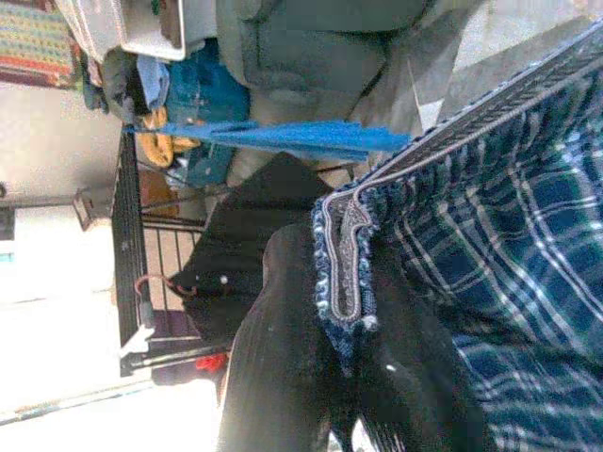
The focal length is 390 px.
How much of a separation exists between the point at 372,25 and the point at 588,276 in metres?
1.030

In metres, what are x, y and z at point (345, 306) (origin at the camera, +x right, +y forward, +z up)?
(0.007, 0.061, -0.013)

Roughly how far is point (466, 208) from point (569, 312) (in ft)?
0.172

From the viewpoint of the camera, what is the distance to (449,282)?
0.404 feet

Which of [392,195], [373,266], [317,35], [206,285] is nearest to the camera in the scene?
[373,266]

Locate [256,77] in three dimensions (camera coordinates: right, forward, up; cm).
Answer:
(-13.1, 106.5, 41.1)

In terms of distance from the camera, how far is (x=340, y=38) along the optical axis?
102.6 centimetres

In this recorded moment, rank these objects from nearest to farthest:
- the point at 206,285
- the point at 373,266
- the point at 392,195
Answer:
1. the point at 373,266
2. the point at 392,195
3. the point at 206,285

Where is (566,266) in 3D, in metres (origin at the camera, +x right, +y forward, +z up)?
(0.092, 0.132, -0.015)

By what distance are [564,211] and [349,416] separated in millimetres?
110

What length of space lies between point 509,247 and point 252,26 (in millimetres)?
947

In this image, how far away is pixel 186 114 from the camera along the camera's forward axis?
117.7 centimetres

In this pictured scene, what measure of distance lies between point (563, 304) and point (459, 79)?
3.227ft

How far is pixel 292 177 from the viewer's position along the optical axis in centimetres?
80.8

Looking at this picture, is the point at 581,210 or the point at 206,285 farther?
the point at 206,285

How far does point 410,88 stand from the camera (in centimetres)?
113.1

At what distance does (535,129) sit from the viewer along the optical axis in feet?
0.371

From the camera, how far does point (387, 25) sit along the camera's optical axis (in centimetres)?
101.6

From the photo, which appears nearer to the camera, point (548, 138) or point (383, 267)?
point (383, 267)

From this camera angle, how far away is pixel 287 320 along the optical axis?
0.196 ft

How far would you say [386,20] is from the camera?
0.995 metres

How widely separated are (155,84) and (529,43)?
101.7cm

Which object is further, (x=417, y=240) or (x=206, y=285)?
(x=206, y=285)
